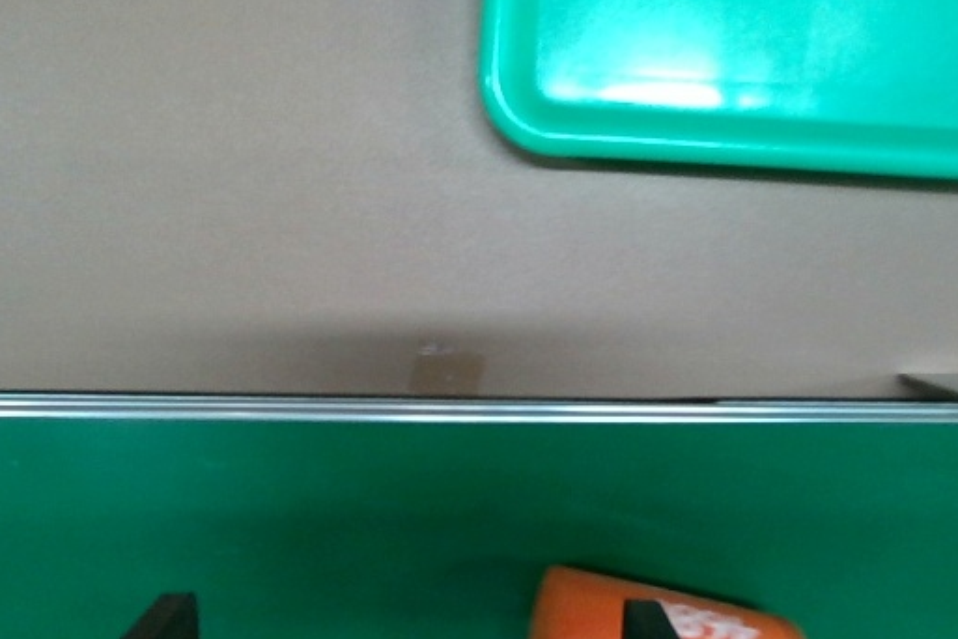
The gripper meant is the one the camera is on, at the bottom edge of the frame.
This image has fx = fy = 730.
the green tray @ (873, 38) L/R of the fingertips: right
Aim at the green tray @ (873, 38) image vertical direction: up
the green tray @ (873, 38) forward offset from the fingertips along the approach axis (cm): 13.3
